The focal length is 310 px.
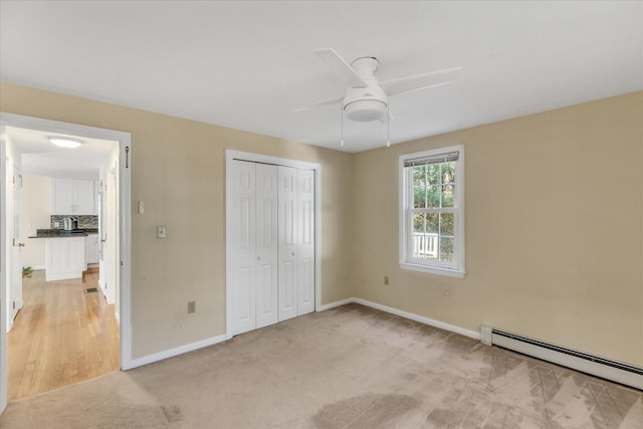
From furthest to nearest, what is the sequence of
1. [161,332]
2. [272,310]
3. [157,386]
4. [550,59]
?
[272,310], [161,332], [157,386], [550,59]

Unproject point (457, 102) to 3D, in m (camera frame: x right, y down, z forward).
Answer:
(1.21, -0.99, 2.72)

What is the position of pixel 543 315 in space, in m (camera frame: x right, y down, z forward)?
(2.15, 0.99, 2.97)

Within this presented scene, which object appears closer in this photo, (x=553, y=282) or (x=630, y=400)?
(x=630, y=400)

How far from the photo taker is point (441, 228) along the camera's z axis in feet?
12.6

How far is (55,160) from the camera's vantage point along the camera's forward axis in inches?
203

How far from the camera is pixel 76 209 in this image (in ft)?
25.1

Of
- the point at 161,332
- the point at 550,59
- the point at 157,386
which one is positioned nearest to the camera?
the point at 550,59

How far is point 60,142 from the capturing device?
3.52m

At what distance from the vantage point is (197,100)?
8.78 ft

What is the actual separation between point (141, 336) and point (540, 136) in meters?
4.26

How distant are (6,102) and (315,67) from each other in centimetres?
230

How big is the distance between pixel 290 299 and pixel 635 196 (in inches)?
144

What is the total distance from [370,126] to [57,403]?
3.61 metres

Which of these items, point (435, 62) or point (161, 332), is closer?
point (435, 62)

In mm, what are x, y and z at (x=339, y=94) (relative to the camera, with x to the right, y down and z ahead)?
(146, -996, 2545)

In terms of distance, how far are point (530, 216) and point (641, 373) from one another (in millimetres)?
1456

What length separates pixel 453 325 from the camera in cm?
363

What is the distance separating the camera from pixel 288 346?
328 cm

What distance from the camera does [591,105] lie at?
2691 mm

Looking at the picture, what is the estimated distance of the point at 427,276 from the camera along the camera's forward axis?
12.8ft

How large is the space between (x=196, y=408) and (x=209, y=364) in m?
0.67

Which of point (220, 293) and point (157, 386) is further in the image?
point (220, 293)
